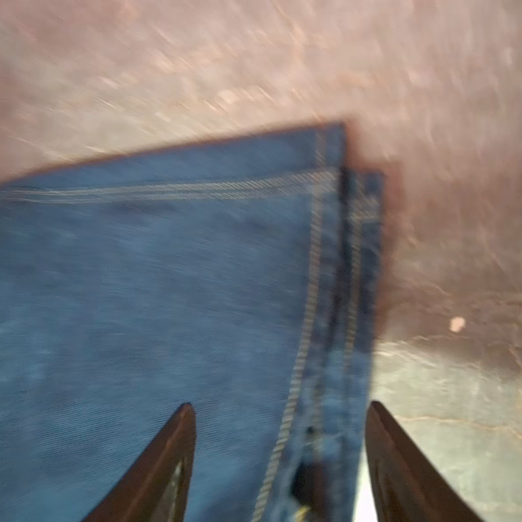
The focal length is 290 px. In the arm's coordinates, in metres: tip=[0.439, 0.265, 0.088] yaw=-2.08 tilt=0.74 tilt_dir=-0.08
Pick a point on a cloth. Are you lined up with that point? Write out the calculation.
Cloth: pixel (85, 298)
Spot straight below the gripper: (314, 382)
Gap right in the image ≈ -0.150 m
Gap up in the image ≈ 0.043 m
Image right, in the arm's axes = (cos(yaw), sin(yaw)) = (cos(-2.08), sin(-2.08)) = (-0.487, -0.873)
Image up, in the arm's axes = (-sin(yaw), cos(yaw)) = (0.873, -0.487)
Move = gap right * image right + gap up * image up = -0.150 * (-0.487, -0.873) + 0.043 * (0.873, -0.487) = (0.111, 0.110) m
New position = tip + move = (0.439, 0.265) + (0.111, 0.110) = (0.550, 0.375) m
Length of the move = sqrt(0.111^2 + 0.110^2) = 0.156 m
Lined up (within 0.02 m)? 0.156 >= 0.02, so no
